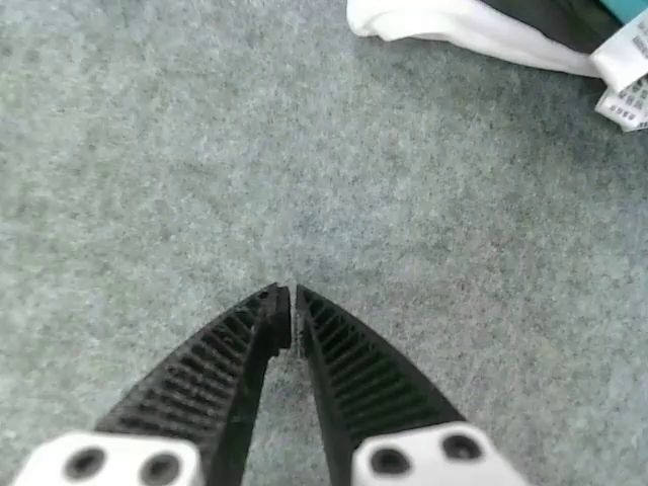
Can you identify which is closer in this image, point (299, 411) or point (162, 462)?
point (162, 462)

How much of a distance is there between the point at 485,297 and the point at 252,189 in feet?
0.256

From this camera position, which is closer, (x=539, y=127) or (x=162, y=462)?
(x=162, y=462)

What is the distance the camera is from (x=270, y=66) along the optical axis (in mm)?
133

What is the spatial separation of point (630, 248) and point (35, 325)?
18.0 centimetres

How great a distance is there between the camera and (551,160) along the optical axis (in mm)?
147

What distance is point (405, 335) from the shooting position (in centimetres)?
13.8

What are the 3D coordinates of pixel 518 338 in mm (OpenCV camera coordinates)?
(62, 31, 144)

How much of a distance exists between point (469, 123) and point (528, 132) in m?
0.020

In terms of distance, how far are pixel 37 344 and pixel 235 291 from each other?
2.07 inches

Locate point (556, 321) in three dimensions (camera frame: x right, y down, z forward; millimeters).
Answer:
(75, 26, 146)

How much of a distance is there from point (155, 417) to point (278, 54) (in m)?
0.101

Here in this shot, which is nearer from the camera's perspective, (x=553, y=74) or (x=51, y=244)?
(x=51, y=244)

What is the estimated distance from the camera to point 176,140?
128 millimetres

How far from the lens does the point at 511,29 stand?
124 millimetres

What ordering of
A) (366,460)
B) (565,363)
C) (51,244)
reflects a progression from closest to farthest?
(366,460) → (51,244) → (565,363)

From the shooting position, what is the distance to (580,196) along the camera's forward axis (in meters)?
0.149

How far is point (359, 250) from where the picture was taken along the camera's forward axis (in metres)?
0.136

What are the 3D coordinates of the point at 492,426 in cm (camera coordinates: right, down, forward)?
(5.3, 5.7, 14.1)

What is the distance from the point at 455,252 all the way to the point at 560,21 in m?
0.069

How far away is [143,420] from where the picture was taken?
0.276ft

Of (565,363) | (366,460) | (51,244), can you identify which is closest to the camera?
(366,460)

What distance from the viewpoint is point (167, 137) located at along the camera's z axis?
128mm
